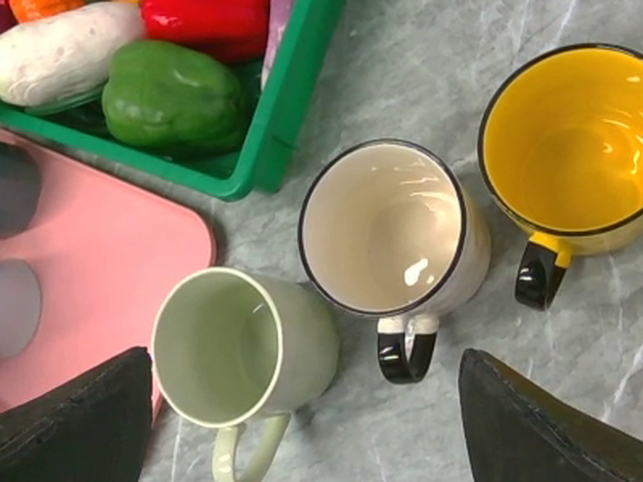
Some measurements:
What is the true 3D distance from point [12, 254] to point [370, 4]?
=> ~14.3in
Under 8in from the camera, point [348, 63]? (yes/no)
=> no
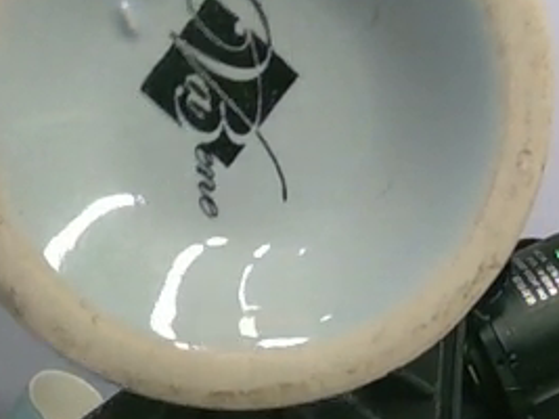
What is the true 3D distance from point [545, 89] to point [78, 84]?
=> ~2.2in
Under 8in from the camera, point [336, 340]? (yes/no)
=> yes
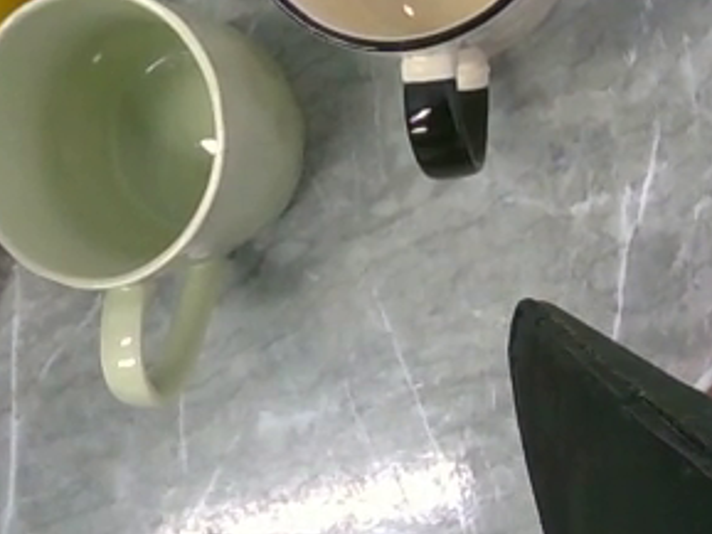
What is the true 3D distance from point [678, 471] to point [279, 291]?
=> ~10.7in
Under 7in from the camera, point [400, 141]? (yes/no)
=> no
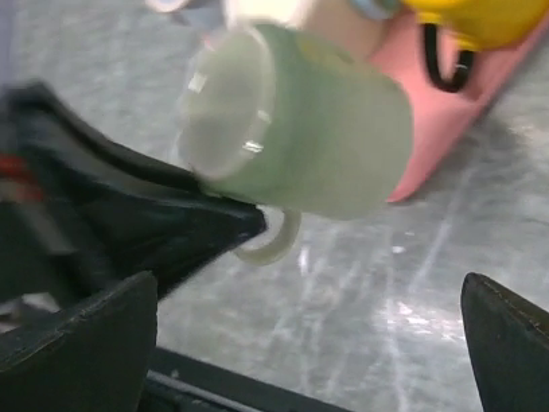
What is the true 3D distance from point [443, 307] to point [521, 105]?
=> ~5.8in
Under 5in from the camera, point [155, 221]? (yes/no)
=> no
